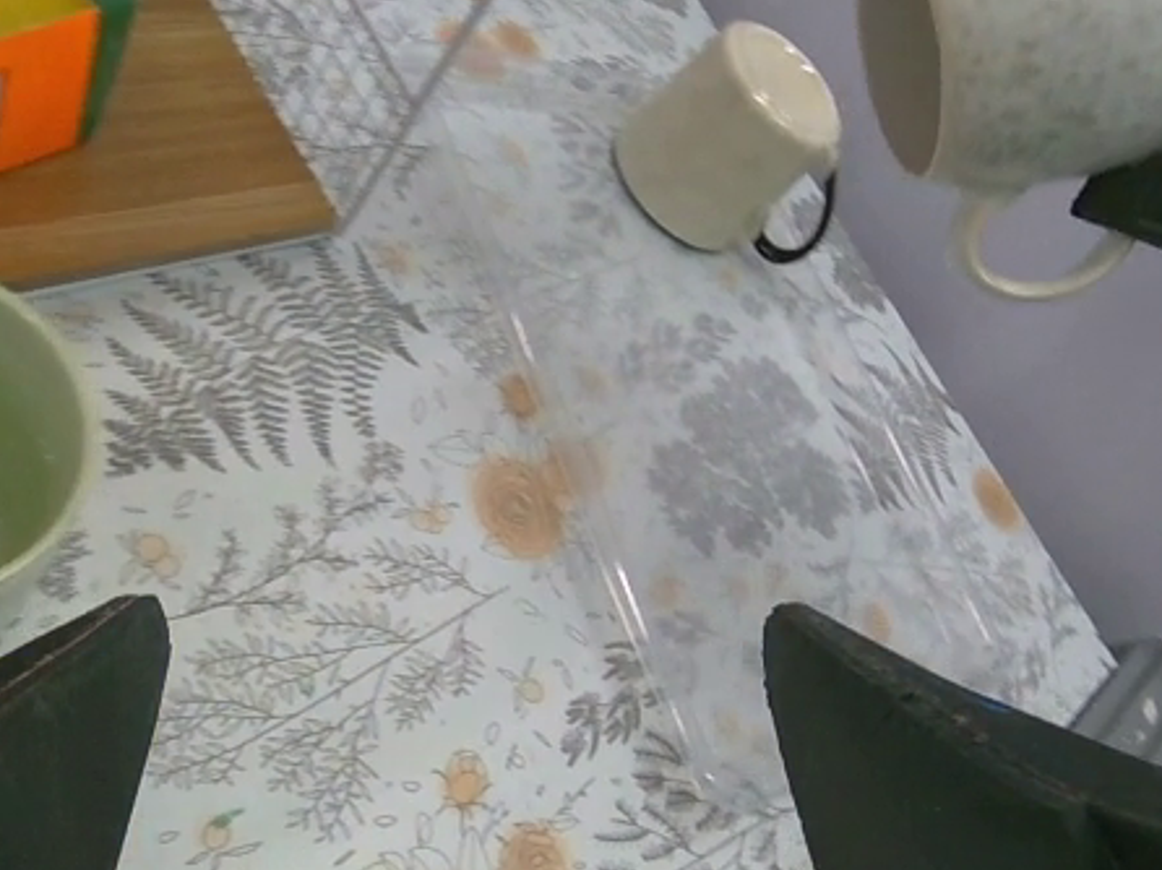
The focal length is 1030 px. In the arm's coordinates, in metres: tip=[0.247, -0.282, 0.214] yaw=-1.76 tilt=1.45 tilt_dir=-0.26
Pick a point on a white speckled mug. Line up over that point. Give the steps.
White speckled mug: at (1056, 14)
Where the gripper would land: (108, 863)
Offset right in the picture ≈ 0.133 m
Offset up in the picture ≈ 0.175 m
Picture right, in the arm's axes = (cos(yaw), sin(yaw)) = (cos(-1.76), sin(-1.76)) = (-0.188, -0.982)
Picture up, in the arm's axes = (-sin(yaw), cos(yaw)) = (0.982, -0.188)
Move = offset right * picture right + offset up * picture up = 0.133 * (-0.188, -0.982) + 0.175 * (0.982, -0.188) = (0.147, -0.164) m
New position = tip + move = (0.247, -0.282) + (0.147, -0.164) = (0.394, -0.446) m
Length of the move = sqrt(0.147^2 + (-0.164)^2) = 0.220 m
Lined up already (within 0.02 m)? 0.220 >= 0.02, so no
